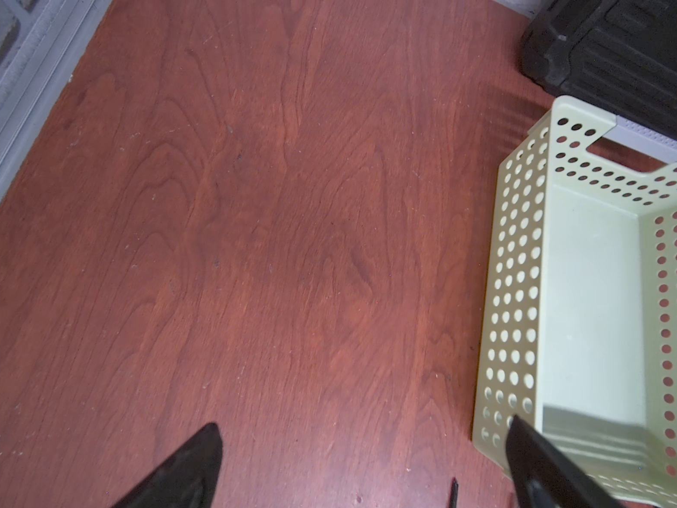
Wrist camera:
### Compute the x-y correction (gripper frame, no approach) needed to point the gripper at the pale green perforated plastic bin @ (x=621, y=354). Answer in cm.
26 centimetres right, 13 centimetres down.

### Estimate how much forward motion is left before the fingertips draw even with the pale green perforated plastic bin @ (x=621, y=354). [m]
0.16 metres.

